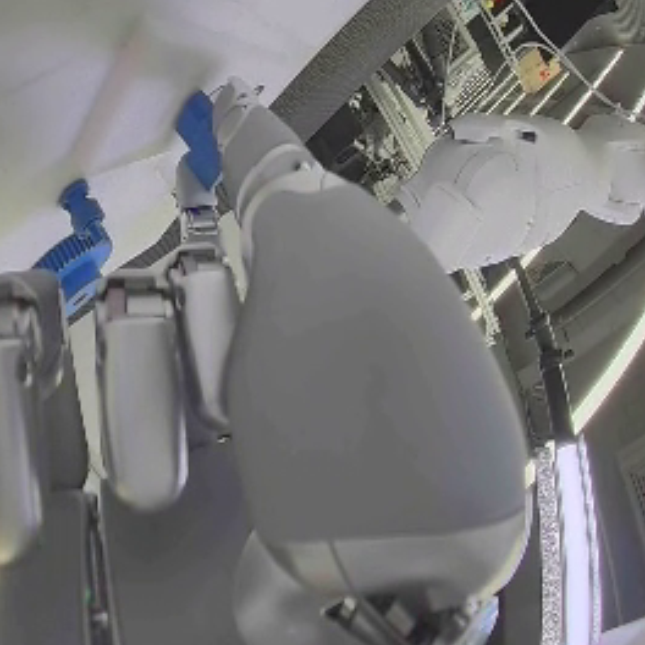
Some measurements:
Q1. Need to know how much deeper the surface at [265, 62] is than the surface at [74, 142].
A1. 0.064 m

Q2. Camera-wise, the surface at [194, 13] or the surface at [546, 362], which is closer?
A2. the surface at [194, 13]

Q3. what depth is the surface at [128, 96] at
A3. 0.084 m

